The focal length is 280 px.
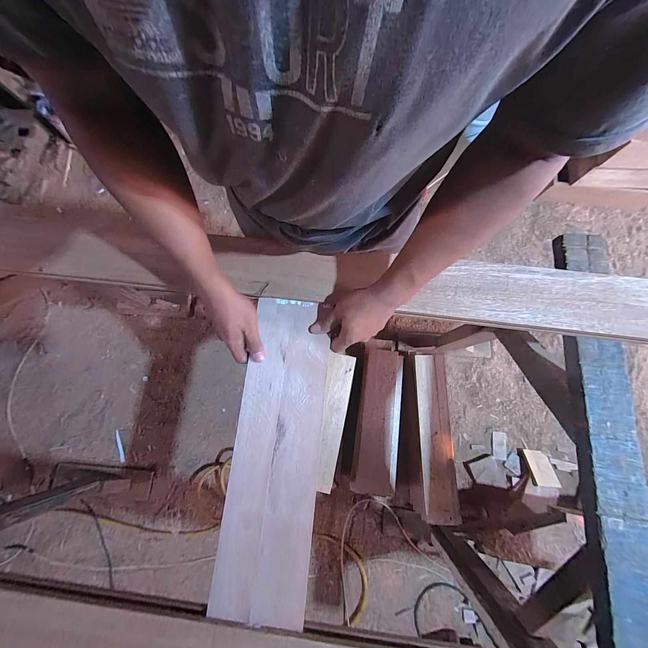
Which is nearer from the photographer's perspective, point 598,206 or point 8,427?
point 8,427

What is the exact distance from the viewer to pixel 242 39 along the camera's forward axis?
15.0cm

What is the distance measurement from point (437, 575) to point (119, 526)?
3.948 ft

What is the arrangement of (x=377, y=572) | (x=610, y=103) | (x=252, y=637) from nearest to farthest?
(x=610, y=103)
(x=252, y=637)
(x=377, y=572)

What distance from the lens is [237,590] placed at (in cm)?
38.9

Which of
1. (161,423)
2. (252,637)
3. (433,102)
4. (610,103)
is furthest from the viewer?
(161,423)

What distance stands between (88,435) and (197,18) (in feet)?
4.976

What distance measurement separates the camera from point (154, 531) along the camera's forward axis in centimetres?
105.4

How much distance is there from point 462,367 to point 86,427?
1.644 meters

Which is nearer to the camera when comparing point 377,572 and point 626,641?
point 626,641

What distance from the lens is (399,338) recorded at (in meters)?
1.262

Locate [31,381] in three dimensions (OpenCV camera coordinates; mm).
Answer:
(-1339, 265, 1270)

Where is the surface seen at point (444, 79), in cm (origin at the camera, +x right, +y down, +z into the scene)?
(6.5, -13.2, 15.0)

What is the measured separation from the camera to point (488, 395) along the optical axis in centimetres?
117.1

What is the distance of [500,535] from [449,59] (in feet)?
3.363

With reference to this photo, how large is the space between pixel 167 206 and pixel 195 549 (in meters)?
1.216

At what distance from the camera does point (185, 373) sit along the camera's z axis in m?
1.255

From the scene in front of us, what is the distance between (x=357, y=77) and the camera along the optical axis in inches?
5.98

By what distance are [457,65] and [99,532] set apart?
1614 millimetres

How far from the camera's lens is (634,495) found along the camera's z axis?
417 mm

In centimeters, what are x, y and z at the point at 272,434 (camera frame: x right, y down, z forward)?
(-8.1, 17.6, 44.4)

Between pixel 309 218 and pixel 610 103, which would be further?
pixel 309 218

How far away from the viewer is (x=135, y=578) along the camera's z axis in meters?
1.007
